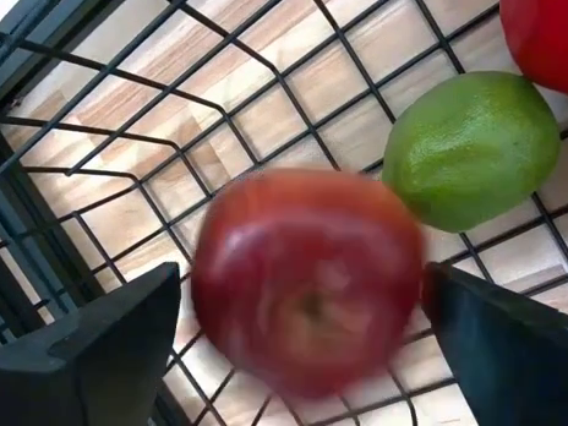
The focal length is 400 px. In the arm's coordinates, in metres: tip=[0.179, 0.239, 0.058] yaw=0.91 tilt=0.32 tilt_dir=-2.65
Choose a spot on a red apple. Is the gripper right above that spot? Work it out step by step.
Red apple: pixel (309, 279)
Going straight down, the gripper lands at: (304, 278)
Offset right in the picture ≈ 0.004 m
Offset up in the picture ≈ 0.007 m
Picture right, in the arm's axes = (cos(yaw), sin(yaw)) = (cos(0.91), sin(0.91)) = (0.614, 0.790)
Picture up, in the arm's axes = (-sin(yaw), cos(yaw)) = (-0.790, 0.614)
Move = offset right × picture right + offset up × picture up = 0.004 × (0.614, 0.790) + 0.007 × (-0.790, 0.614) = (-0.003, 0.007) m
New position = tip + move = (0.179, 0.239) + (-0.003, 0.007) = (0.176, 0.246) m
Distance to move = √((-0.003)² + 0.007²) = 0.008 m
Lined up (within 0.02 m)? 0.008 < 0.02, so yes
